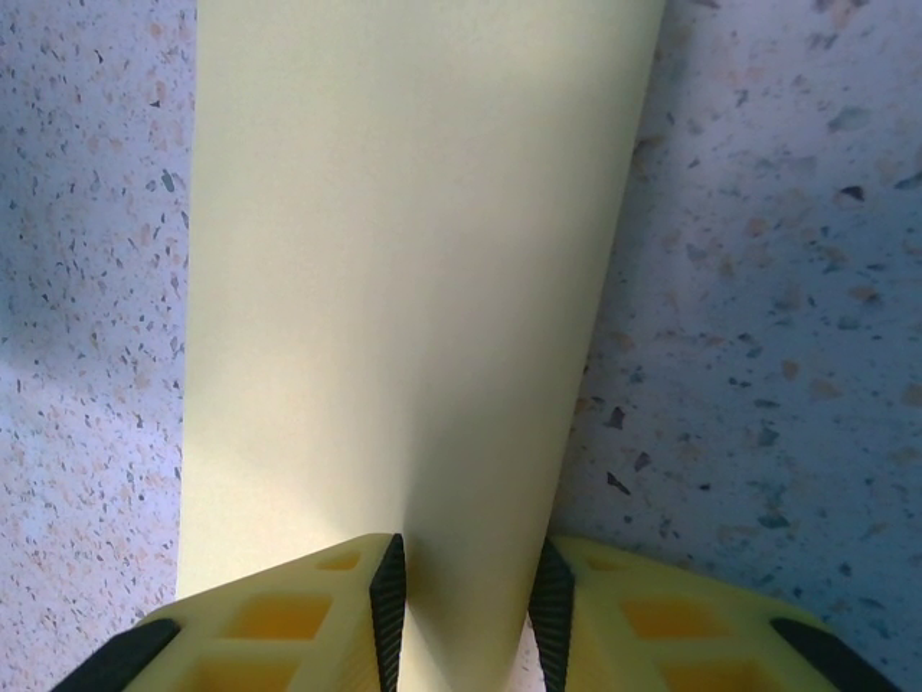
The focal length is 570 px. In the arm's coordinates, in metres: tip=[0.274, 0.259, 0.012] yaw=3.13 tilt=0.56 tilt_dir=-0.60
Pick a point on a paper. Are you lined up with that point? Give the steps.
Paper: pixel (402, 215)
Where the gripper would land: (480, 553)
Gap right in the picture ≈ -0.014 m
Gap up in the picture ≈ 0.057 m
Picture right, in the arm's axes = (cos(yaw), sin(yaw)) = (cos(3.13), sin(3.13)) = (-1.000, 0.012)
Picture up, in the arm's axes = (-sin(yaw), cos(yaw)) = (-0.012, -1.000)
Move = gap right * picture right + gap up * picture up = -0.014 * (-1.000, 0.012) + 0.057 * (-0.012, -1.000) = (0.013, -0.057) m
New position = tip + move = (0.274, 0.259) + (0.013, -0.057) = (0.287, 0.202) m
Length of the move = sqrt(0.013^2 + (-0.057)^2) = 0.058 m
Lined up (within 0.02 m)? 0.058 >= 0.02, so no
